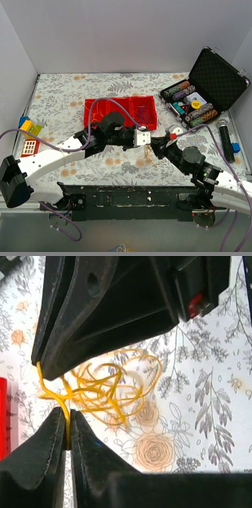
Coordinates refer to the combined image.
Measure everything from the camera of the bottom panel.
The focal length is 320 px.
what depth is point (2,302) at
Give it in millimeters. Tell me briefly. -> Looks like 429 millimeters.
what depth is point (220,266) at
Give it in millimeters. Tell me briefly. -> Looks like 131 millimeters.
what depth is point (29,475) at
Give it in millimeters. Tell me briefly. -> Looks like 70 millimeters.
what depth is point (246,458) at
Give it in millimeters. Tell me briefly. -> Looks like 336 millimeters.
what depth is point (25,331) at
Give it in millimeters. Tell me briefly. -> Looks like 412 millimeters.
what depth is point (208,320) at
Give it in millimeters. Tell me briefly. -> Looks like 372 millimeters.
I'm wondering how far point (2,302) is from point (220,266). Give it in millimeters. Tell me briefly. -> Somewhere around 370 millimeters.
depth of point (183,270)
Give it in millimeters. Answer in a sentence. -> I'd estimate 123 millimeters.
